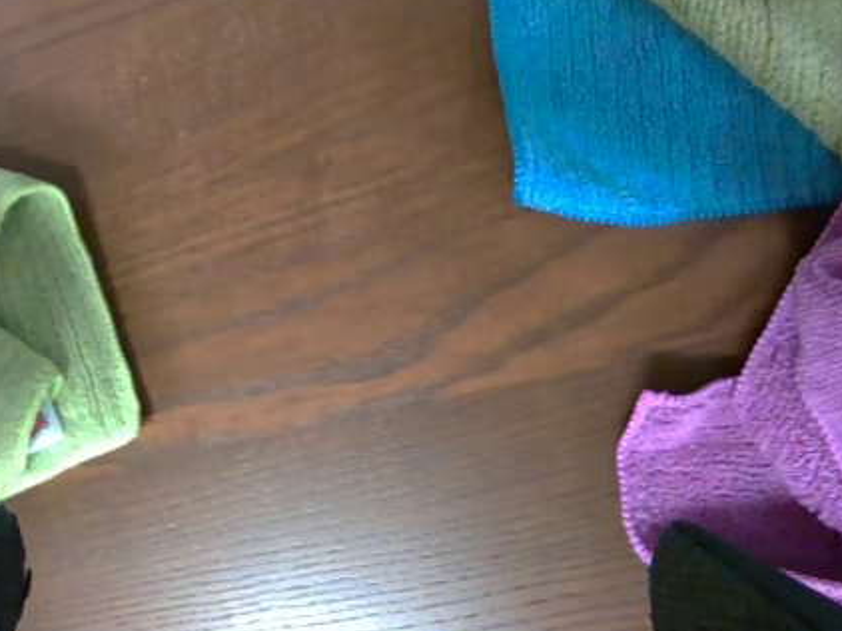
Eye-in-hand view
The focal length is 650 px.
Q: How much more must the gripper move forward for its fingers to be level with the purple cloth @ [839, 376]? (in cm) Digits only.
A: 9.4
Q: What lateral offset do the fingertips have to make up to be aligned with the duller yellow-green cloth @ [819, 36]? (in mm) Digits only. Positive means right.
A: 154
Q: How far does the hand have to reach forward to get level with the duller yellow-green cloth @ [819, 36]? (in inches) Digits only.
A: 6.1
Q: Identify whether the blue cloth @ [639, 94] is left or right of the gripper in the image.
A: right
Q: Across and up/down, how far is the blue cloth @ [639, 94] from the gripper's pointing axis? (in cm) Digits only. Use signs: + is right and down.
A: 10.6, -5.3
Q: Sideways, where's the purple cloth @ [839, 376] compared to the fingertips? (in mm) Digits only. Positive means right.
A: 147
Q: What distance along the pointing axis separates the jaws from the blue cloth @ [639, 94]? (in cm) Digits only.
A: 16.9
